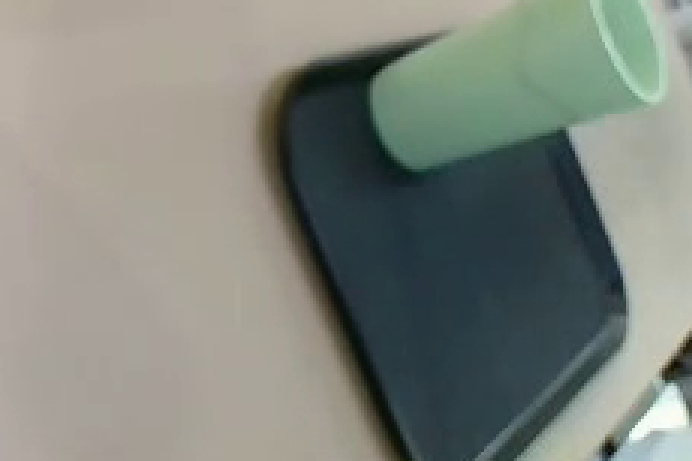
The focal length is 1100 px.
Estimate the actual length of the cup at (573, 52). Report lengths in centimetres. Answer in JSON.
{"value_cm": 17.7}

